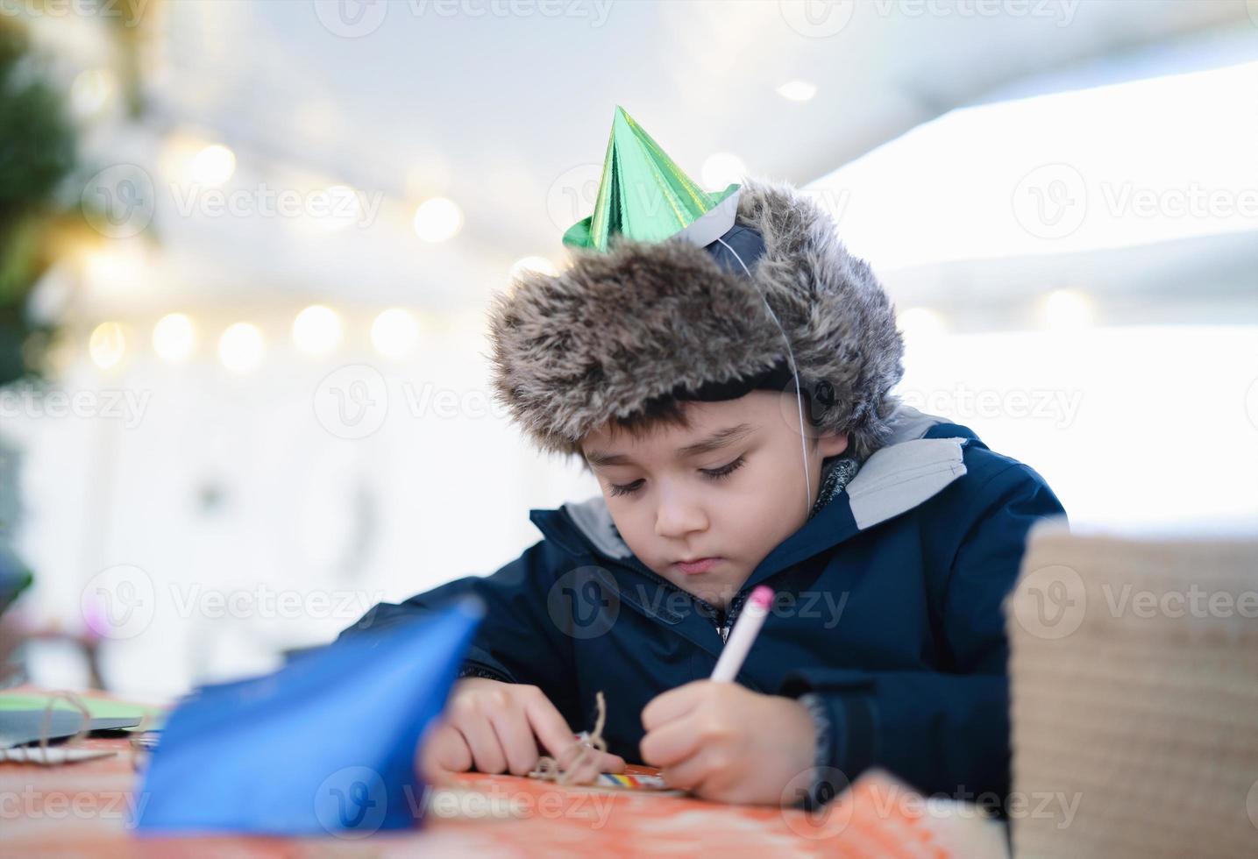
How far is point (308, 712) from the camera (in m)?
0.401
